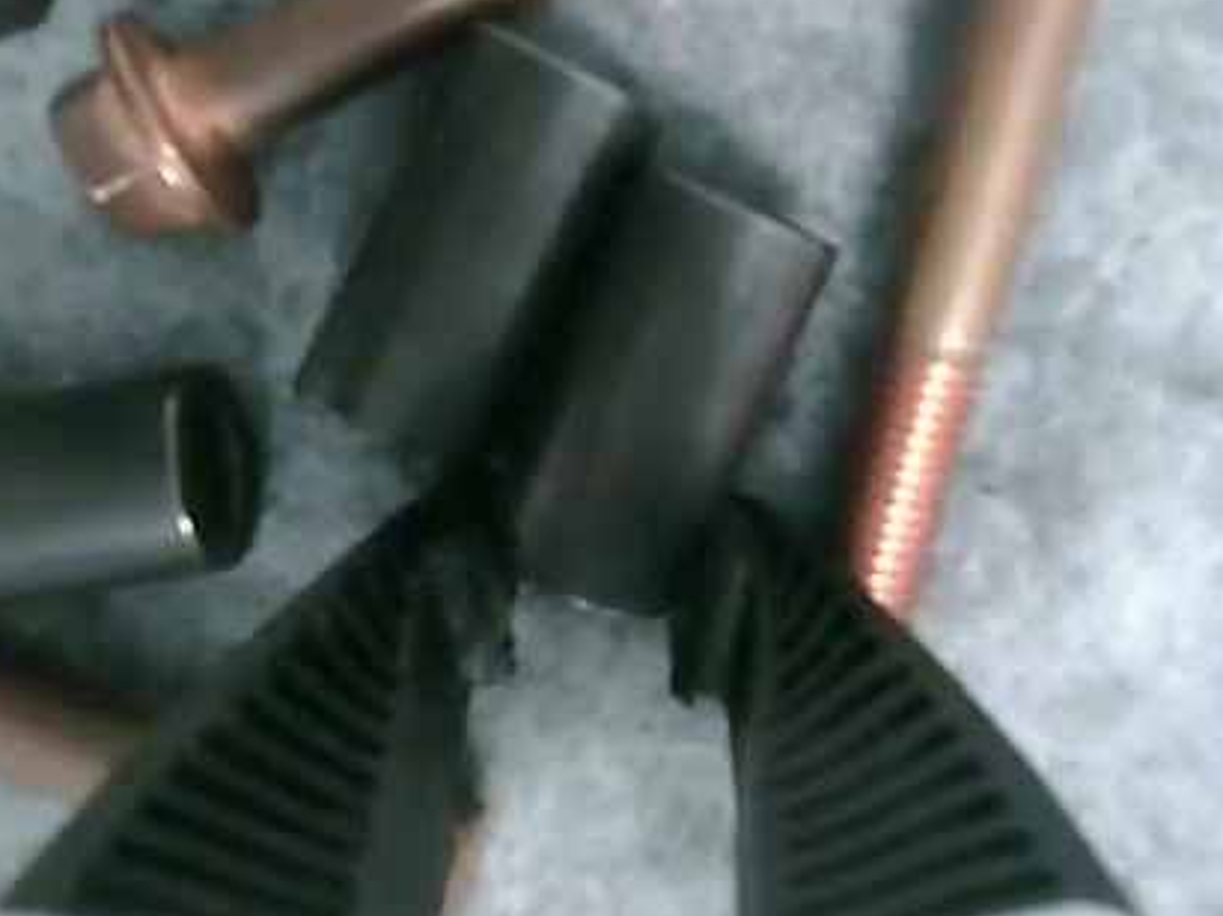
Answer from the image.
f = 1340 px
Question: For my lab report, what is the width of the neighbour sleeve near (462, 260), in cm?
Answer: About 1.7 centimeters.

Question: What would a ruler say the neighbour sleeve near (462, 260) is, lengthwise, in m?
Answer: About 0.036 meters.

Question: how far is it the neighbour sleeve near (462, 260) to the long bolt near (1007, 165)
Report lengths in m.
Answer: About 0.048 meters.

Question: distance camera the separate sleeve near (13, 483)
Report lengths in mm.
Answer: About 115 millimeters.

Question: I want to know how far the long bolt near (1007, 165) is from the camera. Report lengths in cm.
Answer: About 11.7 centimeters.

